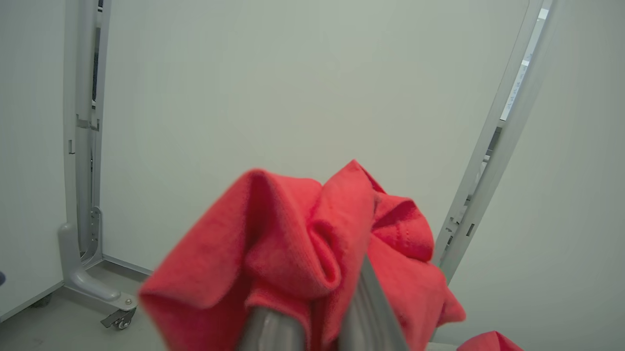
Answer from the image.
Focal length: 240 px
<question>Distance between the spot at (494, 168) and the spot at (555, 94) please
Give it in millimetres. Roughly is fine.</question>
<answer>A string stretched from the spot at (494, 168) to the spot at (555, 94) would measure 206 mm.</answer>
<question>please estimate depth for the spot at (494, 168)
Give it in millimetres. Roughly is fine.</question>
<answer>From where the picture was taken, the spot at (494, 168) is about 570 mm away.</answer>
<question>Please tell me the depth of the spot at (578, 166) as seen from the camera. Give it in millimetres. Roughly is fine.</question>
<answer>Seen from the camera, the spot at (578, 166) lies at a depth of 536 mm.</answer>
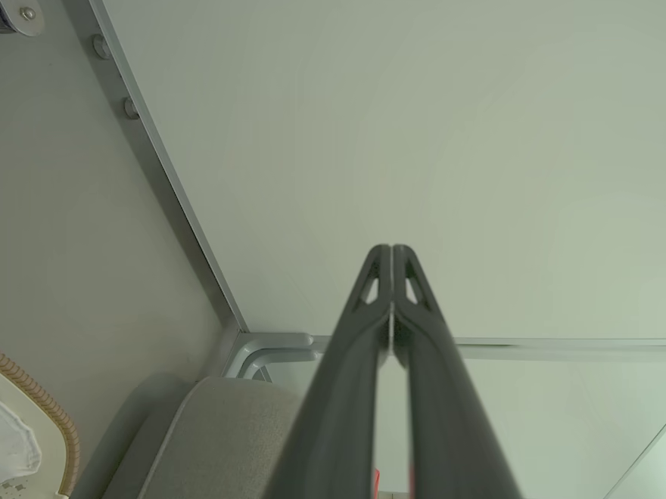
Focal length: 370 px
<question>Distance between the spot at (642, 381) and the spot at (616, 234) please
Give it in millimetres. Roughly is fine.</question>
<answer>A string stretched from the spot at (642, 381) to the spot at (616, 234) would measure 505 mm.</answer>
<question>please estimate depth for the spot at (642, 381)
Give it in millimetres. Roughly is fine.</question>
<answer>From where the picture was taken, the spot at (642, 381) is about 818 mm away.</answer>
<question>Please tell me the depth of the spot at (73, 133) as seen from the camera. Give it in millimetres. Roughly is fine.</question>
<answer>Seen from the camera, the spot at (73, 133) lies at a depth of 584 mm.</answer>
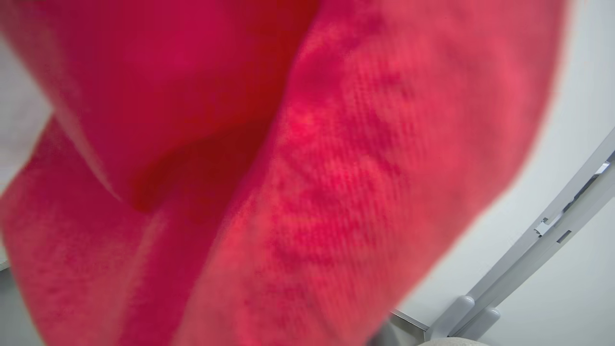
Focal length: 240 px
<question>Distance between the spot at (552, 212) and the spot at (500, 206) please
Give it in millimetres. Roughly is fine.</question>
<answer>A string stretched from the spot at (552, 212) to the spot at (500, 206) would measure 99 mm.</answer>
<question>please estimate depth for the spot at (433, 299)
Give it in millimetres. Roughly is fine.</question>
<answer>From where the picture was taken, the spot at (433, 299) is about 628 mm away.</answer>
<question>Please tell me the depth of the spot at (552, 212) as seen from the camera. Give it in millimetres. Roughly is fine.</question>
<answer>Seen from the camera, the spot at (552, 212) lies at a depth of 478 mm.</answer>
